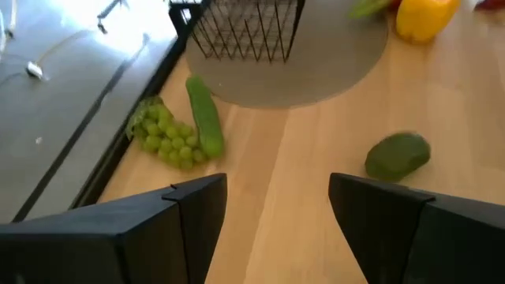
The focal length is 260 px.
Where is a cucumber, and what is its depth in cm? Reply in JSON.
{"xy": [206, 117], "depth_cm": 37.8}
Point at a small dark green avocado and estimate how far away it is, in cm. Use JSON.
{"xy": [398, 154], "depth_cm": 29.4}
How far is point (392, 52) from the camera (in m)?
0.433
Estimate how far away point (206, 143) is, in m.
0.356
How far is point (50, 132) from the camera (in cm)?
171.7
